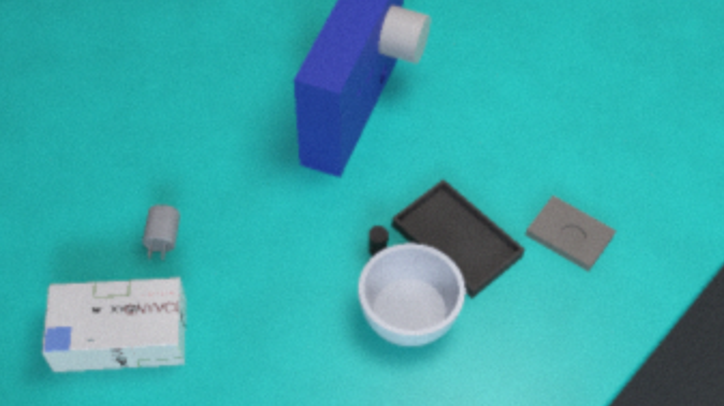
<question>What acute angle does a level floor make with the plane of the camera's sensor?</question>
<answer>Approx. 36 degrees.</answer>
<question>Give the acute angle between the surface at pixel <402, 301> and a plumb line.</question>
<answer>Approx. 90 degrees.</answer>
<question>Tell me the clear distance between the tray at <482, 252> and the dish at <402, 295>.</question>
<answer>Approx. 0.8 cm.</answer>
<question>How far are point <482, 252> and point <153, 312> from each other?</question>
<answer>Approx. 31.0 cm.</answer>
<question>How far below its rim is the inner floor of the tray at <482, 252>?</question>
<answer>Approx. 1.1 cm.</answer>
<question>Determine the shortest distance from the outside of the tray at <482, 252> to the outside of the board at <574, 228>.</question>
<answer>Approx. 2.0 cm.</answer>
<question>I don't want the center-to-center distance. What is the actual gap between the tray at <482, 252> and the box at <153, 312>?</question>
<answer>Approx. 20.7 cm.</answer>
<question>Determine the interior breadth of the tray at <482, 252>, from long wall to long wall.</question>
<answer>Approx. 6.3 cm.</answer>
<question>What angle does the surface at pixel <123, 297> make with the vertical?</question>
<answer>Approx. 90 degrees.</answer>
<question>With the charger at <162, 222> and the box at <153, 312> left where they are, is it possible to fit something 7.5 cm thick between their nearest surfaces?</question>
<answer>No.</answer>
